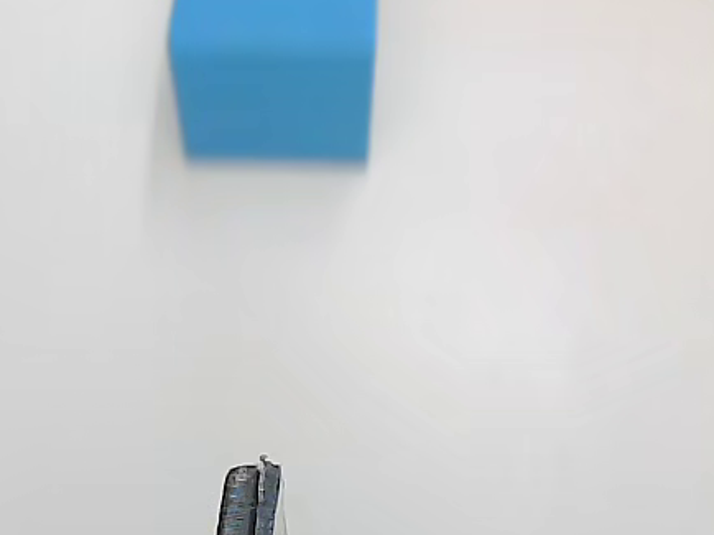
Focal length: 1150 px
Say which is nearer to the lens: the spot at pixel x=28, y=441 or the spot at pixel x=690, y=94. Answer in a sentence. Answer: The spot at pixel x=28, y=441 is in front.
Could you tell me how far apart the spot at pixel x=703, y=501 and the spot at pixel x=499, y=441 really are? Tell me briefly. Answer: roughly 5.4 centimetres
Given 10 centimetres, is the spot at pixel x=499, y=441 nearer the camera than that? (Y/N) Answer: N
